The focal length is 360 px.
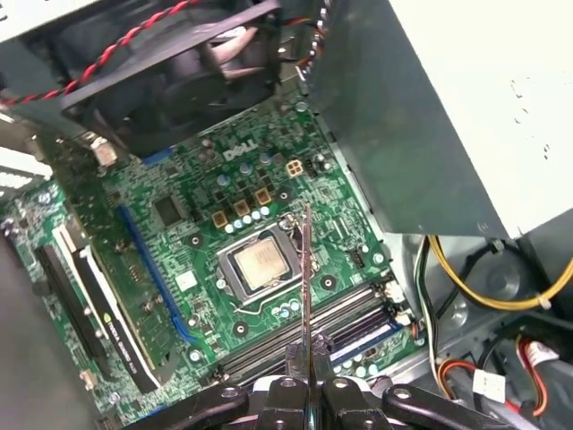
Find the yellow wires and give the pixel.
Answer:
(493, 303)

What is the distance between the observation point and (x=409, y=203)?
8.36 inches

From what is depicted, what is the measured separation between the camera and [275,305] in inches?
10.72

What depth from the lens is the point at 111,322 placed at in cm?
19.5

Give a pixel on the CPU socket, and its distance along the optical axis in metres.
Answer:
[258,270], 0.266 metres

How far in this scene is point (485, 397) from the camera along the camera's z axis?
210 millimetres

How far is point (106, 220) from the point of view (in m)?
0.228

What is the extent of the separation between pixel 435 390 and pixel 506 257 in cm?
12.6

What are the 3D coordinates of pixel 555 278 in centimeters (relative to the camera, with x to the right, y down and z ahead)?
(20.6, 4.4, 26.8)

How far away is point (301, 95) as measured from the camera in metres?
0.277

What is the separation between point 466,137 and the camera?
0.137 meters

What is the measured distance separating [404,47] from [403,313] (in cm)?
18.9

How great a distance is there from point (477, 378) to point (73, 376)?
27.7 centimetres

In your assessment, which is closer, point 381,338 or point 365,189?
point 381,338

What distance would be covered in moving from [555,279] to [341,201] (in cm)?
17.4

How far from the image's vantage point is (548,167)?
13.8 centimetres

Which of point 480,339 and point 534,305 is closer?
point 534,305

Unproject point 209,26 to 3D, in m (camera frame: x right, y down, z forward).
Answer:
(-0.028, -0.071, 0.128)

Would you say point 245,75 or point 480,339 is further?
point 480,339
